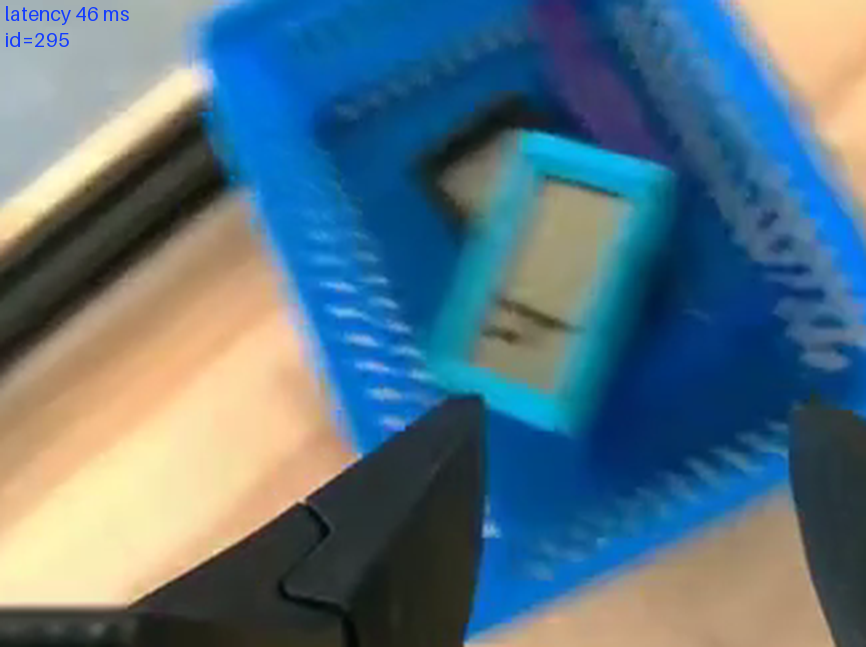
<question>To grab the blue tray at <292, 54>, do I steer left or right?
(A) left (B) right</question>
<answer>A</answer>
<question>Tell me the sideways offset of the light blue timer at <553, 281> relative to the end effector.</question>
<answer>left 12 mm</answer>
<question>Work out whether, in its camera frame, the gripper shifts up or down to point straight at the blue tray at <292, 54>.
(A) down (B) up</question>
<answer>B</answer>
